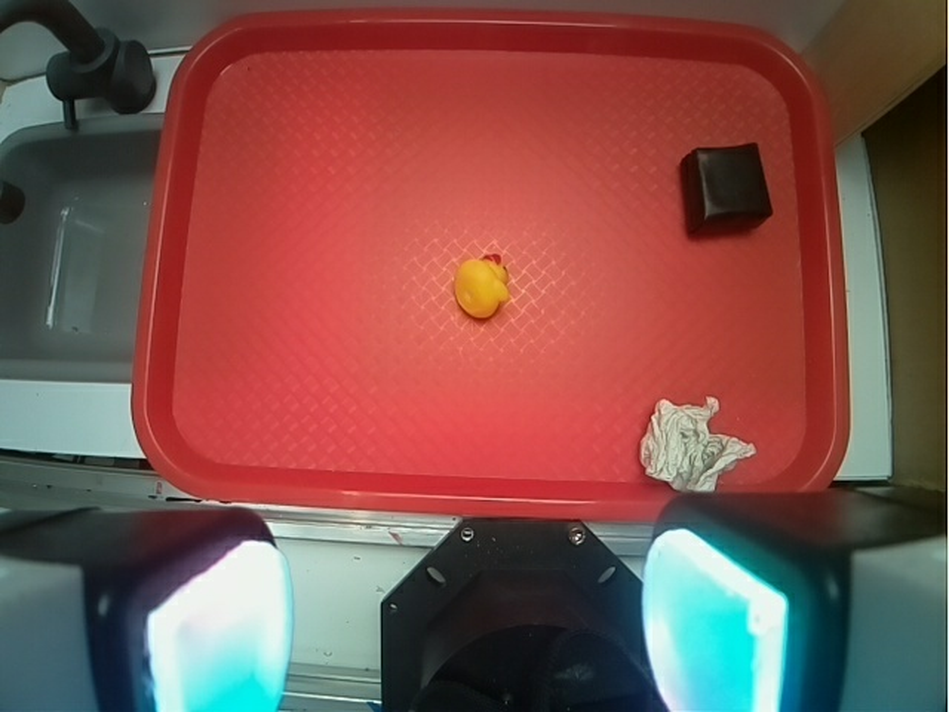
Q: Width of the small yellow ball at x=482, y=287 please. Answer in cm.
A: 3.3 centimetres
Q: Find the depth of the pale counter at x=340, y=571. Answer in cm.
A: 28.8 centimetres
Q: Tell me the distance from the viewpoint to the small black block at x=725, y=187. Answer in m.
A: 0.278 metres
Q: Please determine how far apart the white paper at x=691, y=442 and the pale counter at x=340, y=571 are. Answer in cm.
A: 21.4 centimetres
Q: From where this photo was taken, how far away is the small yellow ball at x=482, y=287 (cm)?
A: 27.6 centimetres
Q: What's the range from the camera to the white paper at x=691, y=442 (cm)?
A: 26.0 centimetres
